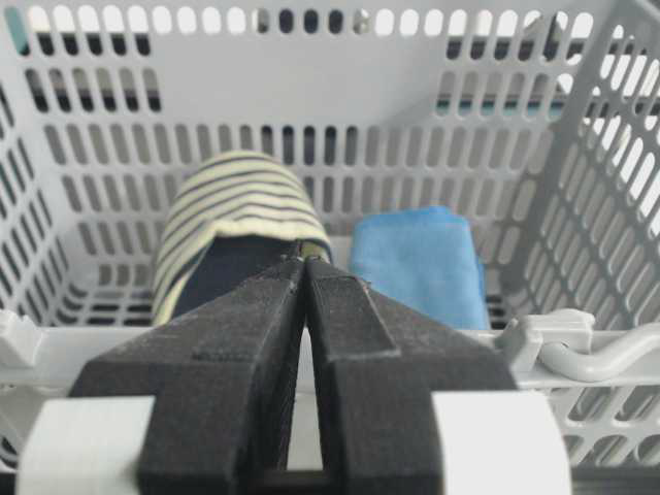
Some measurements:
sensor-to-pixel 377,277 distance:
41.0 cm
